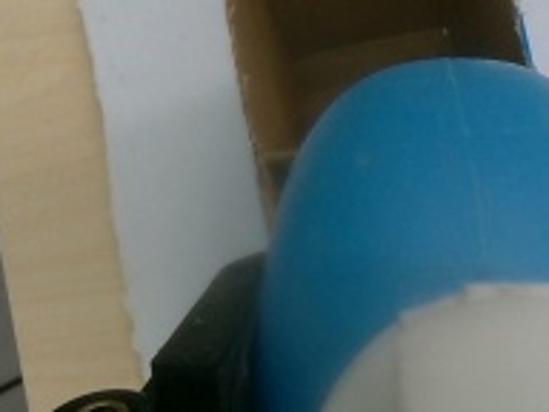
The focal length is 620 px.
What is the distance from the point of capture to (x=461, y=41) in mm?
325

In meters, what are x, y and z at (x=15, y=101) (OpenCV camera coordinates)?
(-0.162, -0.066, 0.441)

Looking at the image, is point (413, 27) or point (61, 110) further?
point (61, 110)

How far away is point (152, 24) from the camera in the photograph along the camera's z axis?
414mm

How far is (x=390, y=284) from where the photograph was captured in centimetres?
6.8

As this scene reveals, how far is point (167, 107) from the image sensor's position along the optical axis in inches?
15.95

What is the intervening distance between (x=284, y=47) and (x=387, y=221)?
0.298 meters

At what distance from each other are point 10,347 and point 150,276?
32.76 inches

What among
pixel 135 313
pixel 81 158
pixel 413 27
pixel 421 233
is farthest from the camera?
pixel 81 158

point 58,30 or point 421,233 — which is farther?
point 58,30

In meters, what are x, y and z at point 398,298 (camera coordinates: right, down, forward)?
(0.014, 0.010, 0.066)

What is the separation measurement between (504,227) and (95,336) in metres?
0.376

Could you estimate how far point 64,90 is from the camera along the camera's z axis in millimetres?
433

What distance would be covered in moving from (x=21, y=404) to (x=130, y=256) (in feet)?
2.727

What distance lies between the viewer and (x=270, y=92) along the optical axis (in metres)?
0.263

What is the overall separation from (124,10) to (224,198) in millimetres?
136

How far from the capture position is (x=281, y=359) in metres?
0.076

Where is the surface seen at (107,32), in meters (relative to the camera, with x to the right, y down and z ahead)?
(-0.100, -0.107, 0.421)

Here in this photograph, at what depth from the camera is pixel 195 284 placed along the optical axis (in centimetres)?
38.7

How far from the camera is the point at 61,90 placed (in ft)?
1.422

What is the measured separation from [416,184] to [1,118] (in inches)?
16.40

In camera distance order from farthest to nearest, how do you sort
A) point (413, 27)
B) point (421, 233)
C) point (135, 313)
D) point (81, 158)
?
point (81, 158) > point (135, 313) > point (413, 27) > point (421, 233)

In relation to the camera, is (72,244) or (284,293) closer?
(284,293)
